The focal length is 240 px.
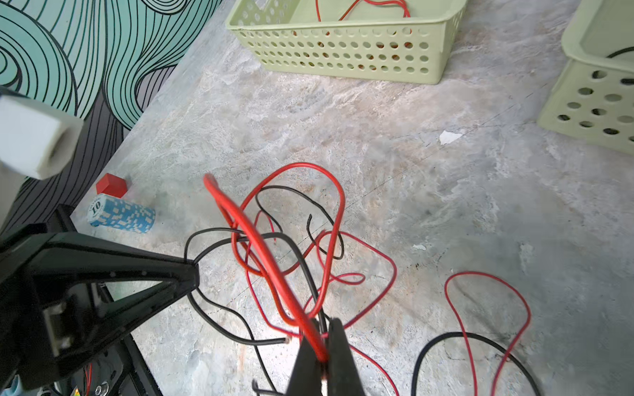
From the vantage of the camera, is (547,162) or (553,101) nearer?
(553,101)

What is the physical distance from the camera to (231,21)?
1.075 ft

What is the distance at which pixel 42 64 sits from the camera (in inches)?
16.75

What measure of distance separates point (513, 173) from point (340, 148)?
0.17 m

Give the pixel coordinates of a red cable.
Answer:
(274, 277)

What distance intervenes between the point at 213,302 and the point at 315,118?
25.5cm

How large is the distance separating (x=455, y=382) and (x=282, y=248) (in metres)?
0.19

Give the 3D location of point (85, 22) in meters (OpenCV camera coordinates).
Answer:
(-0.417, -0.297, 0.442)

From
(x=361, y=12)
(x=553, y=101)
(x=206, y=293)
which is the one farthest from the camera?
(x=361, y=12)

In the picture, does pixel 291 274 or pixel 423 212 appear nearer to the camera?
pixel 423 212

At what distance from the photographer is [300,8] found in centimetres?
40.8

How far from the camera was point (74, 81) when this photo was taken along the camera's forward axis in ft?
1.51

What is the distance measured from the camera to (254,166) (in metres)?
0.34

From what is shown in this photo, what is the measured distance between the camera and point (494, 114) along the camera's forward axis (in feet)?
0.77

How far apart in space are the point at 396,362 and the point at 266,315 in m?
0.14

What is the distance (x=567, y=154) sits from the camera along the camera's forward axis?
7.88 inches

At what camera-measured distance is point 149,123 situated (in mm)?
486

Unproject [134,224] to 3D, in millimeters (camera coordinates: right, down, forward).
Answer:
(-270, 37, 363)
